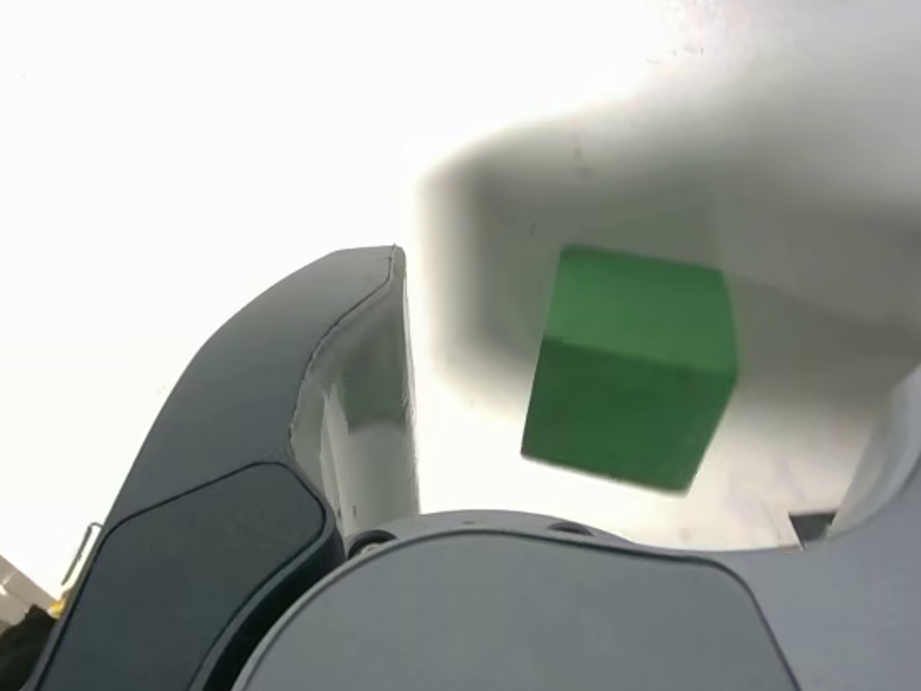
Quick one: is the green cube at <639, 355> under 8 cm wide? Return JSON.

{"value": true}

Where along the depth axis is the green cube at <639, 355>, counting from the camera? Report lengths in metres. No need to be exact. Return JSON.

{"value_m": 0.14}

